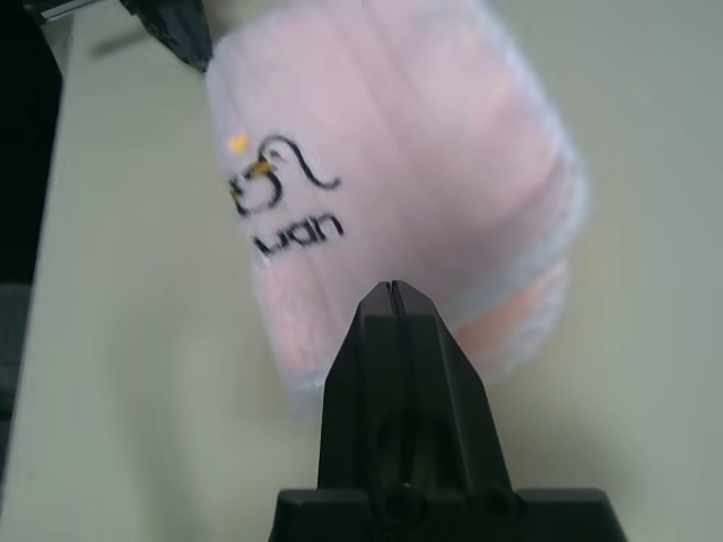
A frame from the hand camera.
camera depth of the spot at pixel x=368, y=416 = 7.8 centimetres
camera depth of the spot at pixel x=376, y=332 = 9.6 centimetres
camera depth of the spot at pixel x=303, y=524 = 6.3 centimetres
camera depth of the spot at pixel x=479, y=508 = 6.3 centimetres
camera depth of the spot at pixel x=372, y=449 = 7.4 centimetres
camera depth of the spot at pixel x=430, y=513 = 6.2 centimetres
